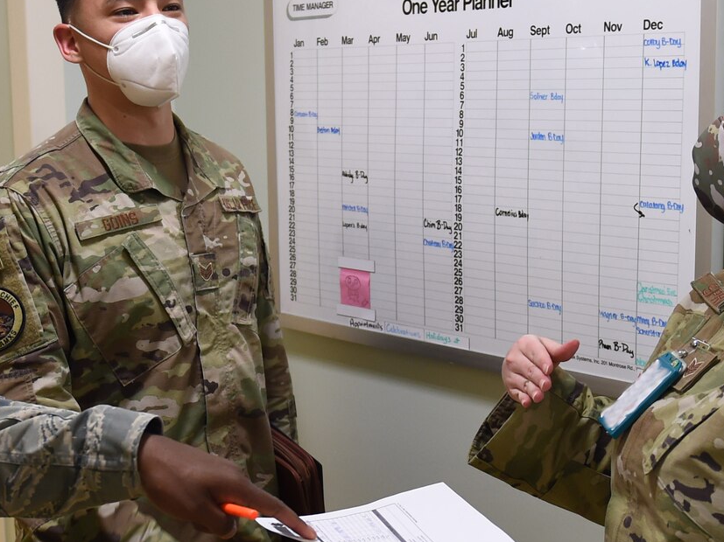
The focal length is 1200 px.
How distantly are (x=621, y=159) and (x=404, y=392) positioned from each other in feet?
2.18

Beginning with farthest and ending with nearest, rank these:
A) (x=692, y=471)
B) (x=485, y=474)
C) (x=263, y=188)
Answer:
(x=263, y=188) → (x=485, y=474) → (x=692, y=471)

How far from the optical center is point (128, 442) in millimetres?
1338

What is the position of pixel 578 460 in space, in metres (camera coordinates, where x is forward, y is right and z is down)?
(1.72, 0.30, 0.27)

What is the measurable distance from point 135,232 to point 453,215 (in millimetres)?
556

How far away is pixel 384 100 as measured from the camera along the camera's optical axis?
2.19 metres

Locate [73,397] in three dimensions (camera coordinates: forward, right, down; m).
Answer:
(1.78, -0.44, 0.19)

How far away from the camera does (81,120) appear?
1.98 metres

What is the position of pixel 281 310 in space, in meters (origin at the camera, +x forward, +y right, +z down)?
(2.50, -0.17, 0.08)

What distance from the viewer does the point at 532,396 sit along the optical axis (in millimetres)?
1694

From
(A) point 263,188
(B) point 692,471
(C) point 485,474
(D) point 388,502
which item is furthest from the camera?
(A) point 263,188

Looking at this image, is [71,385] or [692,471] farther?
[71,385]

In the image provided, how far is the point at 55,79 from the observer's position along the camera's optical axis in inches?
94.4

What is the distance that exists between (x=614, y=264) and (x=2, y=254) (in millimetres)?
929

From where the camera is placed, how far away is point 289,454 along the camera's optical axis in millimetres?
2043

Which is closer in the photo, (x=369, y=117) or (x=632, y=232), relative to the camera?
(x=632, y=232)

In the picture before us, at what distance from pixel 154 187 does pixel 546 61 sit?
65 cm

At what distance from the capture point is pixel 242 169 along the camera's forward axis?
2149 mm

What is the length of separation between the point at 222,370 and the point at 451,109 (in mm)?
591

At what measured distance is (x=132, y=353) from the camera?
1867mm

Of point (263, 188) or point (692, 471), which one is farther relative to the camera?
point (263, 188)

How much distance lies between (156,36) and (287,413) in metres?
0.70

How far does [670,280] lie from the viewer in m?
1.81
